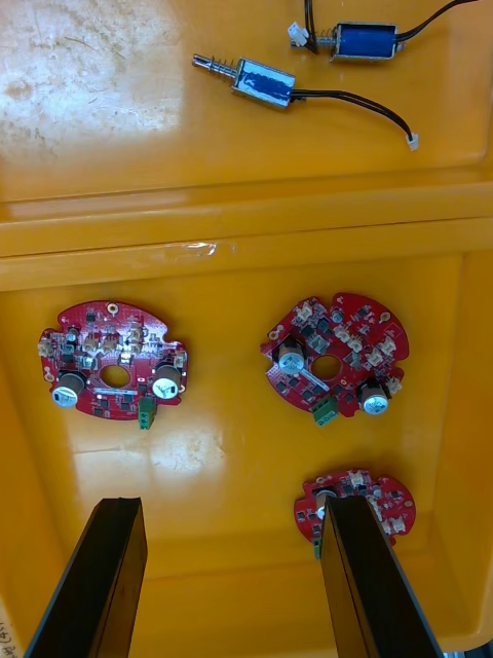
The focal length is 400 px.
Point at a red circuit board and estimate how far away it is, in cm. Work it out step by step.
Location: (349, 330)
Opposite edges: (268, 343), (396, 362)
Size in the image = sqrt((396 - 268)**2 + (362 - 343)**2) = 129 px
Real size ~ 8.3 cm
Depth = focal length * real size / size in the image = 400 * 8.3 / 129 = 25.7 cm
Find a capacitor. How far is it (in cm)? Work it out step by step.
Location: (69, 389)
Opposite edges: (59, 406), (76, 372)
Size in the image = sqrt((76 - 59)**2 + (406 - 372)**2) = 38 px
Real size ~ 2.2 cm
Depth = focal length * real size / size in the image = 400 * 2.2 / 38 = 23.2 cm
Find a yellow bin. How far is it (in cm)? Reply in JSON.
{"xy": [110, 154], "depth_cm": 22.2}
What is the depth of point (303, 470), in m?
0.302
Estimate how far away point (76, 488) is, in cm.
30.0
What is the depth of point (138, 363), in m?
0.255
